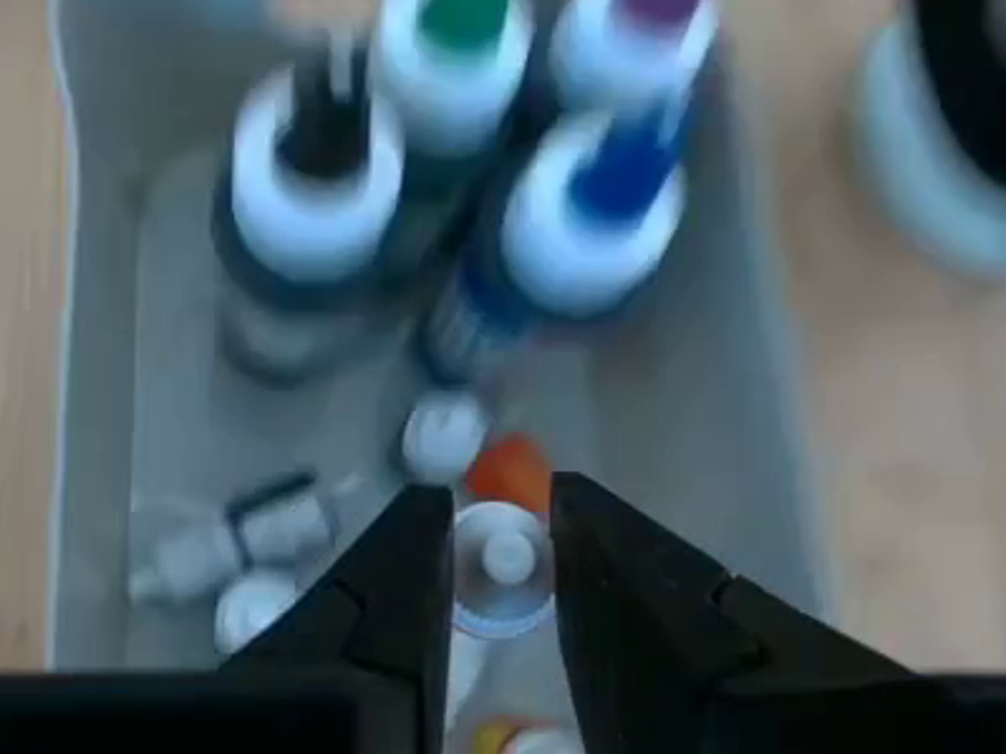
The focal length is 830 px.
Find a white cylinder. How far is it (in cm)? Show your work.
Location: (626, 61)
Opposite edges: (568, 5), (693, 75)
Span in pixels = √((693 − 568)² + (75 − 5)²) = 143 px
Physical span ≈ 2.6 cm
Depth = focal length × physical span ÷ span in pixels = 830 × 2.6 ÷ 143 = 15.1 cm
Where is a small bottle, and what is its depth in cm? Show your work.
Location: (306, 197)
Opposite edges: (223, 190), (386, 224)
Span in pixels = √((386 − 223)² + (224 − 190)²) = 167 px
Physical span ≈ 2.8 cm
Depth = focal length × physical span ÷ span in pixels = 830 × 2.8 ÷ 167 = 13.9 cm
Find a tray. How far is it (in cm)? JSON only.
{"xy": [659, 409], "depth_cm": 20.4}
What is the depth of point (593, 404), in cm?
23.1
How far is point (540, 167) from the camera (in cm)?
14.1
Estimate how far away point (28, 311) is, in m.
0.212
